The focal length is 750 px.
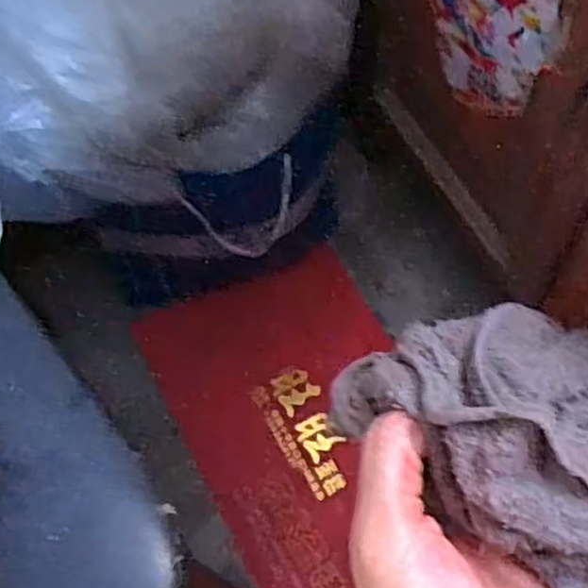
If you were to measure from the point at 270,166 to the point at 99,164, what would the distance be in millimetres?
153

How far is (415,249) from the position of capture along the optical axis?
2.931ft

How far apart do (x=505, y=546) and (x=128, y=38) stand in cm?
42.5

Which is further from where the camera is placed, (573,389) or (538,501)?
(573,389)

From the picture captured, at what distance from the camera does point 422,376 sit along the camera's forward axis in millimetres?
247

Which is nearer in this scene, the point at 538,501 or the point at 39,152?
the point at 538,501

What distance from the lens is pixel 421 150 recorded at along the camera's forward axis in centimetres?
75.7

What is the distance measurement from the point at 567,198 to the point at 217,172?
0.290 meters

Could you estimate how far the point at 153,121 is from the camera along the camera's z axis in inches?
22.20

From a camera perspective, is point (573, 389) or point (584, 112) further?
point (584, 112)

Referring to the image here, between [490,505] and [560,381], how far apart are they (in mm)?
54

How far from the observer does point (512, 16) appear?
51.2 cm

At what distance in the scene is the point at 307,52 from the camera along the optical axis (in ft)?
1.861

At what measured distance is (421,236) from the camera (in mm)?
891

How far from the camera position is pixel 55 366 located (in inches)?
18.55

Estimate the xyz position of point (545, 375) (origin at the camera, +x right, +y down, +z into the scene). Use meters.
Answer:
(0.088, 0.028, 0.253)

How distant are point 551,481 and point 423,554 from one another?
47 millimetres

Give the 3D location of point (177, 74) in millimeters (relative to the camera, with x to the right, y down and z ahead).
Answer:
(-80, -157, 545)

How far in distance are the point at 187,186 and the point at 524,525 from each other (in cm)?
46.8

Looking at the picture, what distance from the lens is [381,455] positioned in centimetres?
24.0

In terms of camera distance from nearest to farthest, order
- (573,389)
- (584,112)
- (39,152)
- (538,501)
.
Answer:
(538,501) < (573,389) < (584,112) < (39,152)

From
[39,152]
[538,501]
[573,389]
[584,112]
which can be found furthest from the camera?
[39,152]

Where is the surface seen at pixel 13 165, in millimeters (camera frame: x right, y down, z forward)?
(-185, -86, 528)
